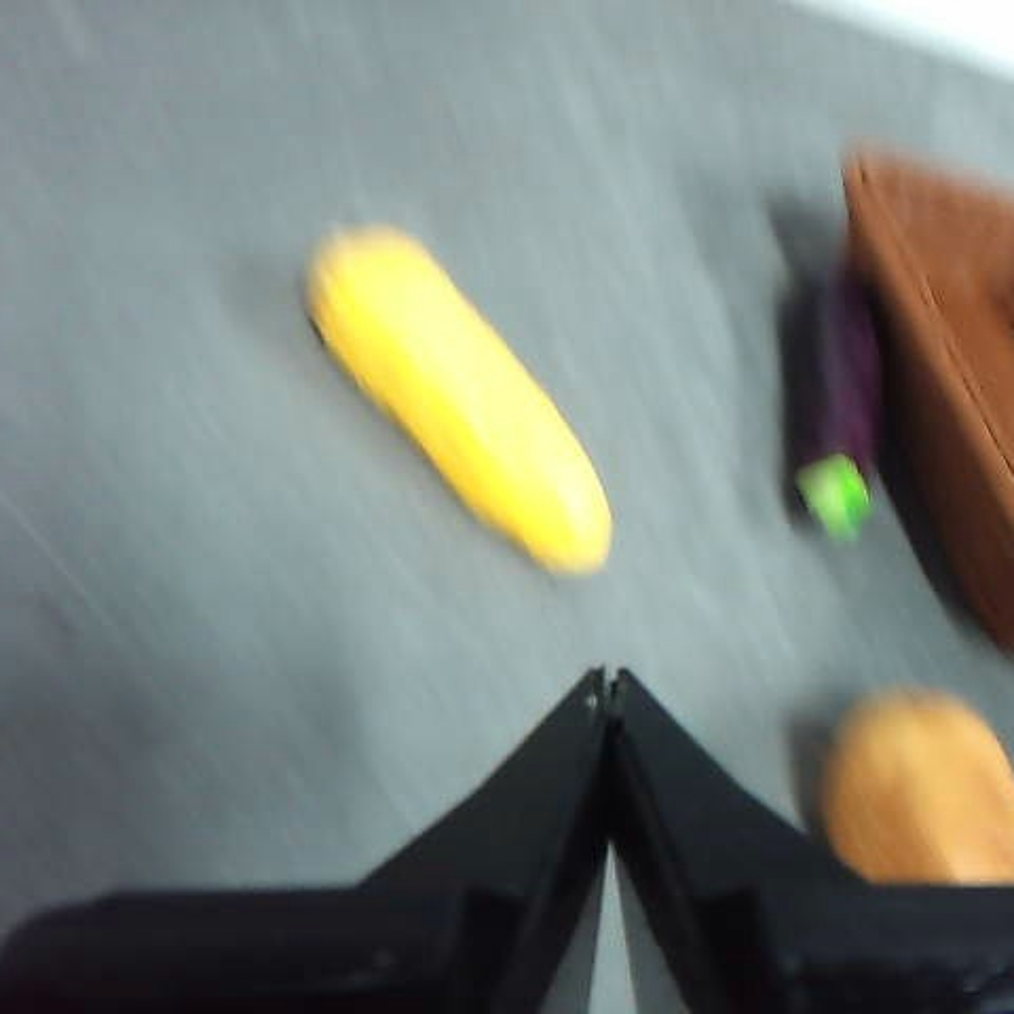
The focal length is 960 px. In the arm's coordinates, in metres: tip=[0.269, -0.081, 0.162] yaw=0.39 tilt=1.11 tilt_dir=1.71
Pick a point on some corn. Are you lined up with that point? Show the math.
Corn: at (459, 400)
Going straight down, the gripper lands at: (337, 967)
Error right in the image ~ 0.001 m
Error up in the image ~ 0.162 m
Image right, in the arm's axes = (cos(yaw), sin(yaw)) = (cos(0.39), sin(0.39)) = (0.925, 0.380)
Image up, in the arm's axes = (-sin(yaw), cos(yaw)) = (-0.380, 0.925)
Move = error right * image right + error up * image up = 0.001 * (0.925, 0.380) + 0.162 * (-0.380, 0.925) = (-0.061, 0.150) m
Target = tip + move = (0.269, -0.081) + (-0.061, 0.150) = (0.208, 0.069) m
Length of the move = sqrt((-0.061)**2 + 0.150**2) = 0.162 m
Lined up (within 0.02 m)? 0.162 >= 0.02, so no
